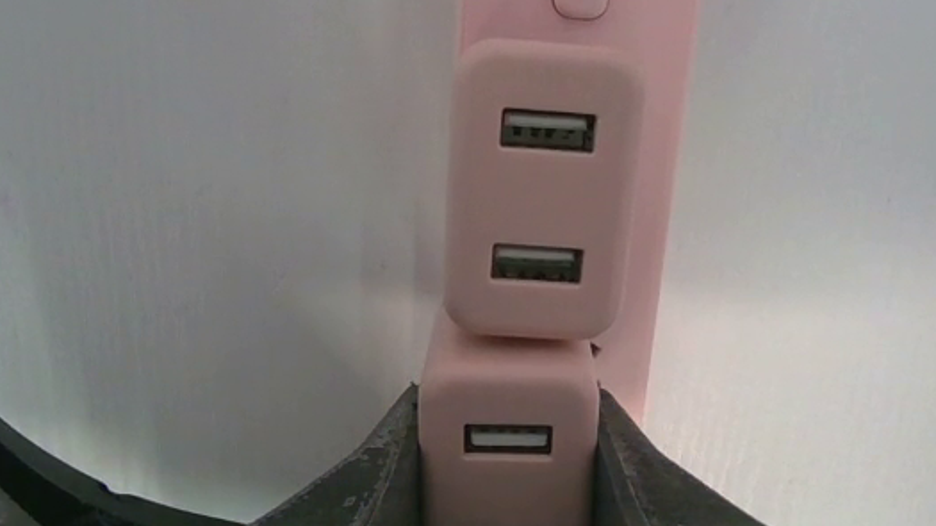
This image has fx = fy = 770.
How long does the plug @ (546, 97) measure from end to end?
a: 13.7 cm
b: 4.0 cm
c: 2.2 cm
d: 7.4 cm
b: 4.0 cm

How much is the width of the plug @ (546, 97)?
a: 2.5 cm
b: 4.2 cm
a: 2.5 cm

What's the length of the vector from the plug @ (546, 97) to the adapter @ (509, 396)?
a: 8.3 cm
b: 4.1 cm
b: 4.1 cm

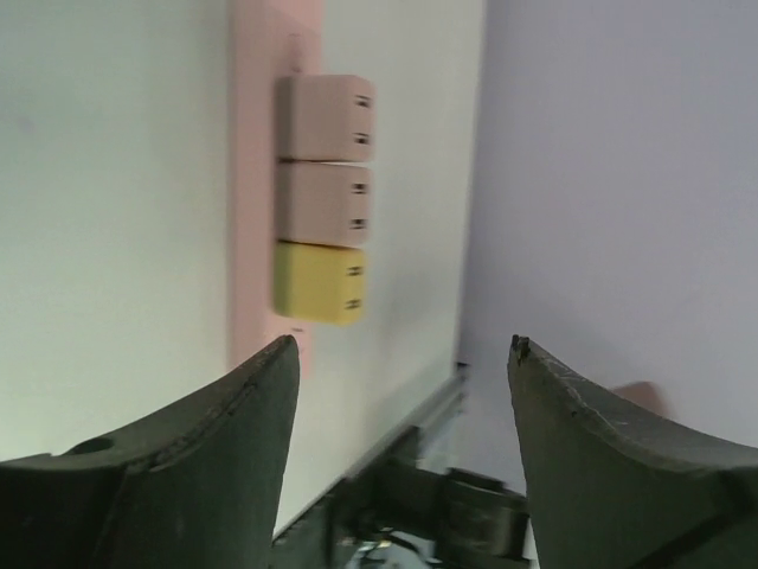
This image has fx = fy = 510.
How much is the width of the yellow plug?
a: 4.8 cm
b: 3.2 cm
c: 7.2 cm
a: 4.8 cm

